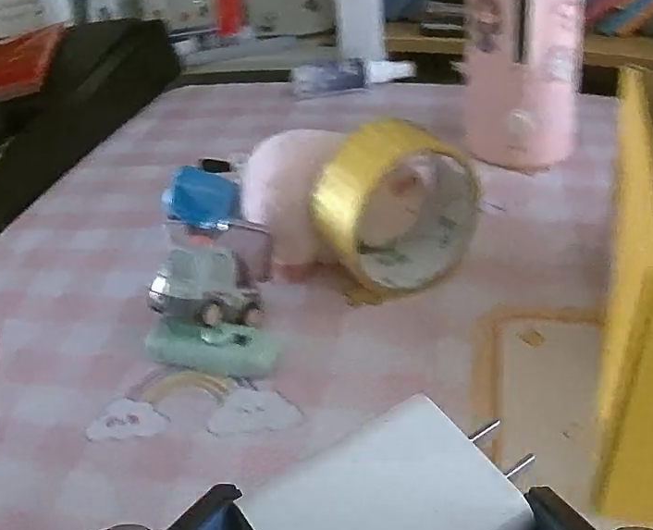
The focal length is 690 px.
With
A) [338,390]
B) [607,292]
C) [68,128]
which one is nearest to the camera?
[338,390]

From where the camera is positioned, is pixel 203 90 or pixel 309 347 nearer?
pixel 309 347

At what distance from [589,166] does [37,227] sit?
1.421 feet

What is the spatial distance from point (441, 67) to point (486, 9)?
241 millimetres

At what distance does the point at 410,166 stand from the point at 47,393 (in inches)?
9.33

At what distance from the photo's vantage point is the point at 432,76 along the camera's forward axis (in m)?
0.702

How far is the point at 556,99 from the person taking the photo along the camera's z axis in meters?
0.485

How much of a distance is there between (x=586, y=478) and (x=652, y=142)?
0.686ft

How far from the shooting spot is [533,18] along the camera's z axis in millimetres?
445

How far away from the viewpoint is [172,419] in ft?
1.061

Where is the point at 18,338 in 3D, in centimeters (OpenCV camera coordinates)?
(-18.7, 4.1, 39.0)

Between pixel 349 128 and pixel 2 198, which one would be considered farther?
pixel 349 128

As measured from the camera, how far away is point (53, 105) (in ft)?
2.069

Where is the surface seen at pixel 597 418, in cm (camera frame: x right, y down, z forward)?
(12.5, 7.0, 29.7)

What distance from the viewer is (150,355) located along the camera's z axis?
1.198ft

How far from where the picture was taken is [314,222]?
1.271 feet

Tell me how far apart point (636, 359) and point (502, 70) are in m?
0.321

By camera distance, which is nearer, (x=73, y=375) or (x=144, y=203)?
(x=73, y=375)

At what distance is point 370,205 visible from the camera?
0.395 m

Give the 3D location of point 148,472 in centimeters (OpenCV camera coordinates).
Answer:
(-8.2, 9.2, 29.7)

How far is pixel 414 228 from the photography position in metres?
0.414

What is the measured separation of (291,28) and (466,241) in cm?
56.6

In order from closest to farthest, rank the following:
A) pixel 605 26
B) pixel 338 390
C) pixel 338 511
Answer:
pixel 338 511 → pixel 338 390 → pixel 605 26
